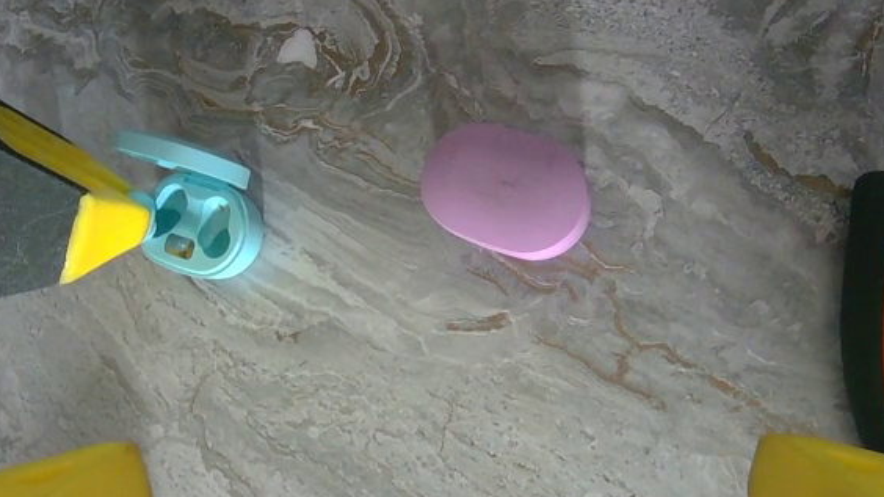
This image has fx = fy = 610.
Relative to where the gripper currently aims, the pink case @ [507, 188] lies 2.0 cm to the right and 0.0 cm up.
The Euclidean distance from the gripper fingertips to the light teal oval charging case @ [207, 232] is 19.2 cm.
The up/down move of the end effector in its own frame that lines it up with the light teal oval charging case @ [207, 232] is 3.5 cm down.
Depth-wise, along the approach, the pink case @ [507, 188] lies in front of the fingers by 12.0 cm.
